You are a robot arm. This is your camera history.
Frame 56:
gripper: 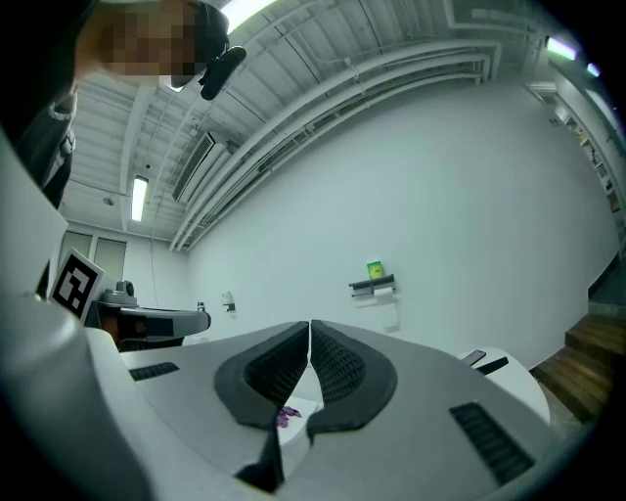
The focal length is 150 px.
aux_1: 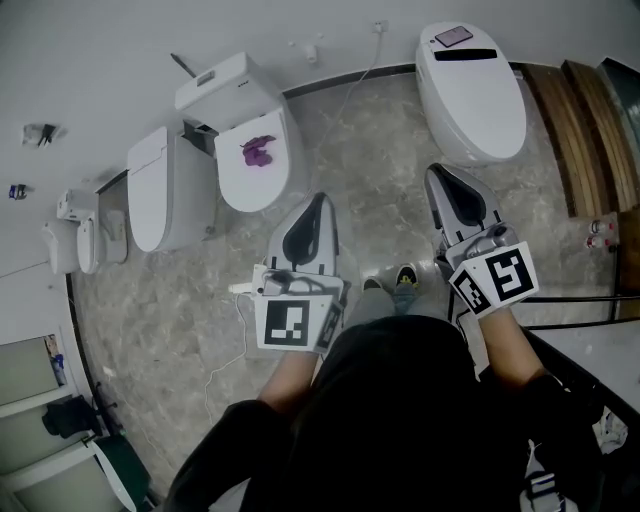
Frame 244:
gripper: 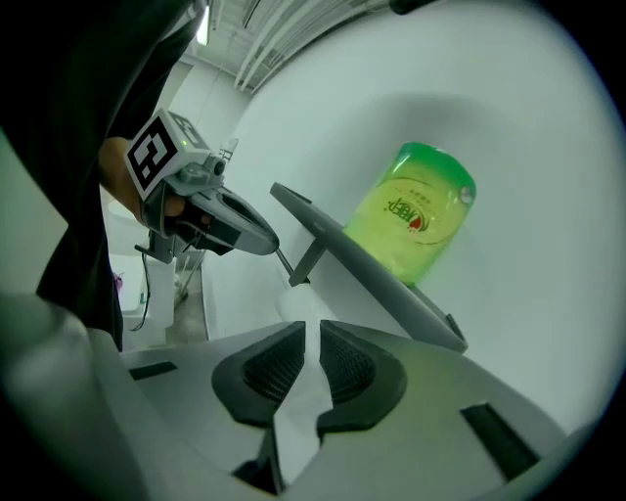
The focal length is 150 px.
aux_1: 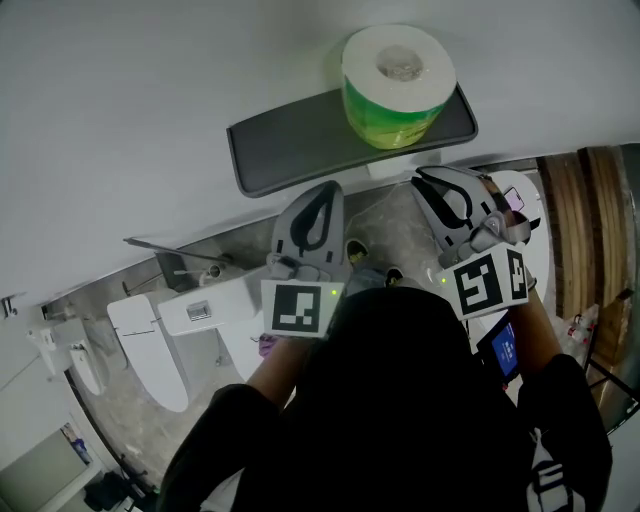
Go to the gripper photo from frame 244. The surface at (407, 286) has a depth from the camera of 10.6 cm.
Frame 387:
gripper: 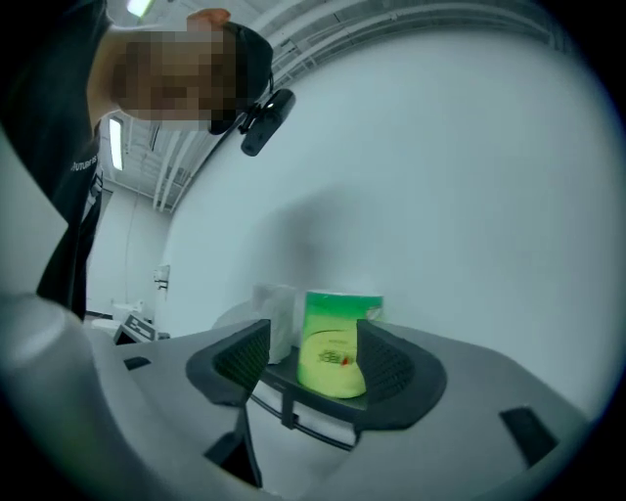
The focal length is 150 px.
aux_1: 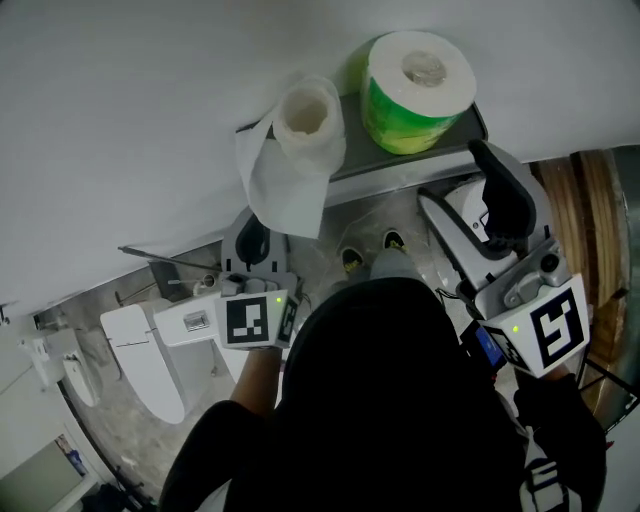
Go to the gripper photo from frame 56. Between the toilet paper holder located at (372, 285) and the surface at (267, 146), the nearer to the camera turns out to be the toilet paper holder located at (372, 285).
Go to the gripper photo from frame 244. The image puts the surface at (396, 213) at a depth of 9.7 cm.
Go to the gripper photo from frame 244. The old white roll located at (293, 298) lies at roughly 14.6 cm from the camera.
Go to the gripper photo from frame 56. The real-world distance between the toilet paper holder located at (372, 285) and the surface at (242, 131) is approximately 205.5 cm.
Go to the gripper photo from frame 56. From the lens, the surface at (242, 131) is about 137.1 cm away.
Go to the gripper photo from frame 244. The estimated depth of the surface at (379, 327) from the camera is 16.7 cm.
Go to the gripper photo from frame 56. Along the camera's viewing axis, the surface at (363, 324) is 94.2 cm out.
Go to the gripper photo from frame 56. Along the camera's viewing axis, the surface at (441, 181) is 78.0 cm out.
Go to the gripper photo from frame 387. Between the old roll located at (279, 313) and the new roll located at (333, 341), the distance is 8.3 cm.
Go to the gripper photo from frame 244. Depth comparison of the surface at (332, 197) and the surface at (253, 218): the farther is the surface at (332, 197).
